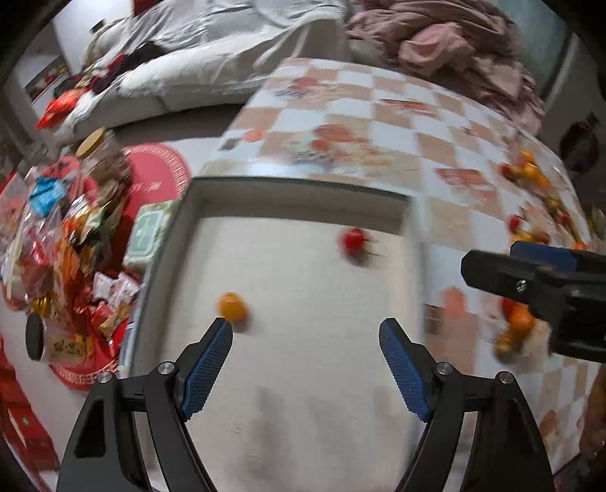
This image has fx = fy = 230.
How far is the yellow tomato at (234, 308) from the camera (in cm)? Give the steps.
True size ≈ 2.5 cm
Endpoints: (220, 298), (246, 318)
Apparent size = √((246 − 220)² + (318 − 298)²) = 33 px
Depth = focal length × true size ÷ apparent size = 230 × 2.5 ÷ 33 = 17.4 cm
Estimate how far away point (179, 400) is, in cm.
6.0
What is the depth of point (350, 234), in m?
0.190
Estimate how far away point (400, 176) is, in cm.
24.2
